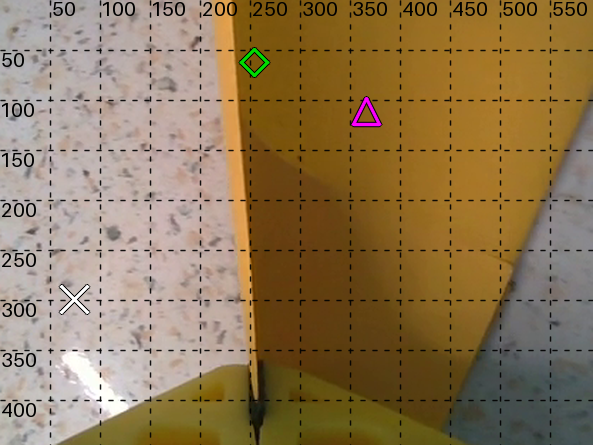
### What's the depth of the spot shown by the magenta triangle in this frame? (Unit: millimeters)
I'd estimate 112 mm.

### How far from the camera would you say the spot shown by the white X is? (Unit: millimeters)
It's 124 mm away.

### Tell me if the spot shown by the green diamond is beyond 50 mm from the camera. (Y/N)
Y

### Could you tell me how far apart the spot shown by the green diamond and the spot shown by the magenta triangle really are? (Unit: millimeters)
Approximately 28 mm.

